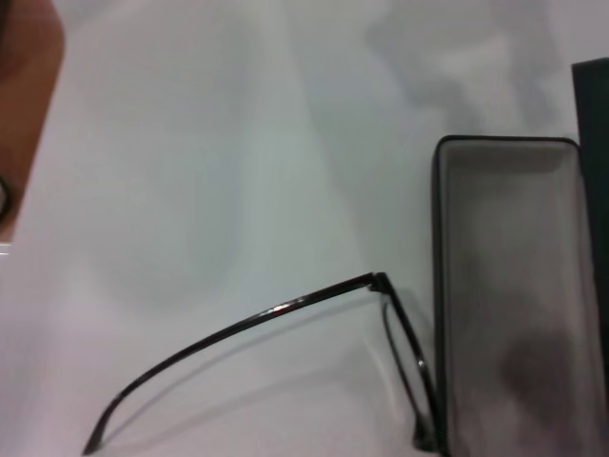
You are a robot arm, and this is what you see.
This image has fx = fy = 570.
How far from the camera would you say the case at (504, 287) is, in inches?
10.6 inches
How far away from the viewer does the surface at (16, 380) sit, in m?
0.262 metres
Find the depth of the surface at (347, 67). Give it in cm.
31.3 centimetres
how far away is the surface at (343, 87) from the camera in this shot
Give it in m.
0.309 metres
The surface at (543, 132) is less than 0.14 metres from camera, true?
no
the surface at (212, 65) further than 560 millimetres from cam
no
